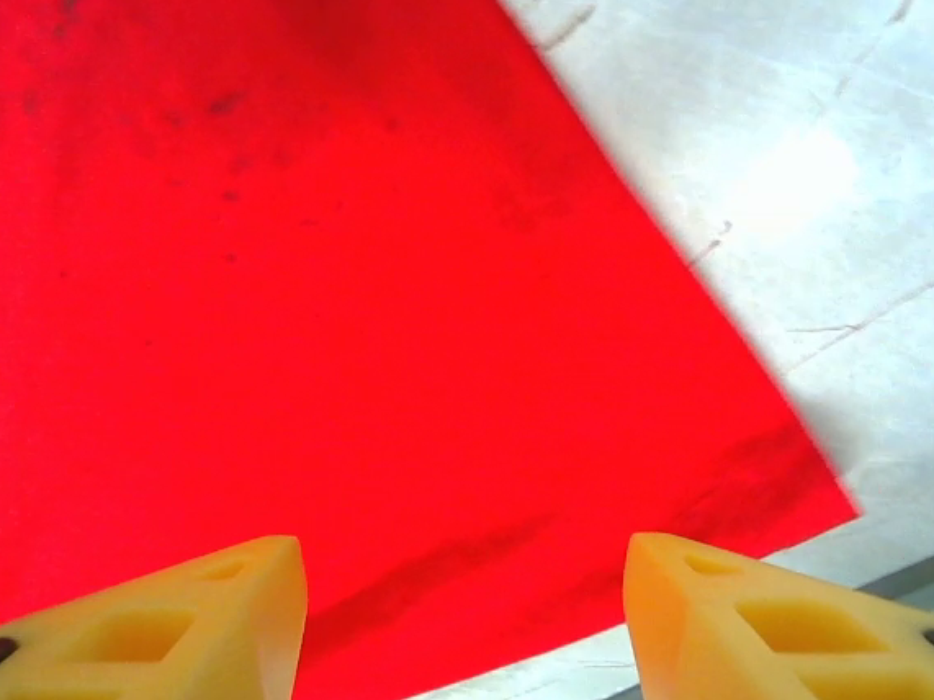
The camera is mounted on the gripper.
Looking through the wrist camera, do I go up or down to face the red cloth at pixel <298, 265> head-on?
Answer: up
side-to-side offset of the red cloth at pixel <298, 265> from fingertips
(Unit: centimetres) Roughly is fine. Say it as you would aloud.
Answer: left by four centimetres
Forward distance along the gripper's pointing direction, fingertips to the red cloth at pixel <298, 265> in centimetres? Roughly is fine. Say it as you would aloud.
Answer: eight centimetres
